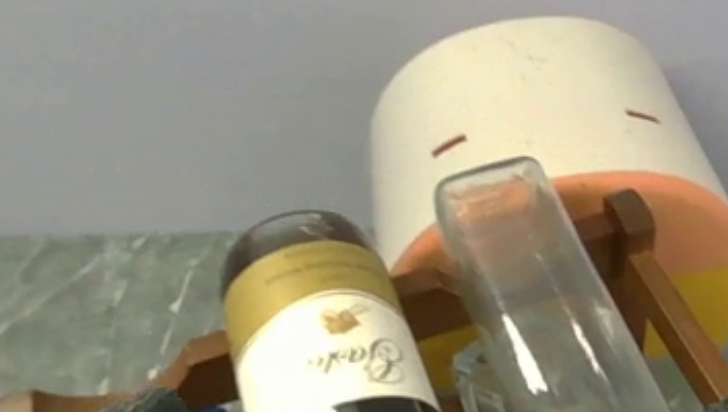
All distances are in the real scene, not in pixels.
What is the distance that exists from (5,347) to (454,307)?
0.52m

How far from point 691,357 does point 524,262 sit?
87 millimetres

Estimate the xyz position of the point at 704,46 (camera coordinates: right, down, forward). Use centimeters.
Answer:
(25.3, -11.9, 65.1)

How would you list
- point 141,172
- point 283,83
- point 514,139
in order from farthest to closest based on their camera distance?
point 141,172 > point 283,83 > point 514,139

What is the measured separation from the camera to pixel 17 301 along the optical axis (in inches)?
33.10

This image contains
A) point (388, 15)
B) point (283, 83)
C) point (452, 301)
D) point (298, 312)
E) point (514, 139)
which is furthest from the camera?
point (283, 83)

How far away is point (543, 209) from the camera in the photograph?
39.9 centimetres

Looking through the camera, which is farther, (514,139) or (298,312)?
(514,139)

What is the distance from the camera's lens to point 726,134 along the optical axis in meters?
0.70

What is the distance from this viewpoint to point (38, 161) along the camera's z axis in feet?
2.77

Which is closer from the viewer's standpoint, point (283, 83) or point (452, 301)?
point (452, 301)

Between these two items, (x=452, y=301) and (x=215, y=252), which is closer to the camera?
(x=452, y=301)

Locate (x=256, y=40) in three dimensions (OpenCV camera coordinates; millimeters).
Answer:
(-79, -125, 719)

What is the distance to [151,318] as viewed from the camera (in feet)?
2.62

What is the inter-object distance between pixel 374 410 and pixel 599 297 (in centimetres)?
11.0

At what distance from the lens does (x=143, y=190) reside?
84.5cm

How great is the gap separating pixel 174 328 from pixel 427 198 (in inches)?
14.08

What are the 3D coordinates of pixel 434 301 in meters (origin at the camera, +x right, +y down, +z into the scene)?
(0.034, 0.046, 0.428)

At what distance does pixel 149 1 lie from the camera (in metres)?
0.71

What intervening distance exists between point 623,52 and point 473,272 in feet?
0.87

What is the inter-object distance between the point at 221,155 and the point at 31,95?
6.29 inches

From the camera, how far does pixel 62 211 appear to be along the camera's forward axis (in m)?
0.88

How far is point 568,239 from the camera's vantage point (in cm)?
38.6
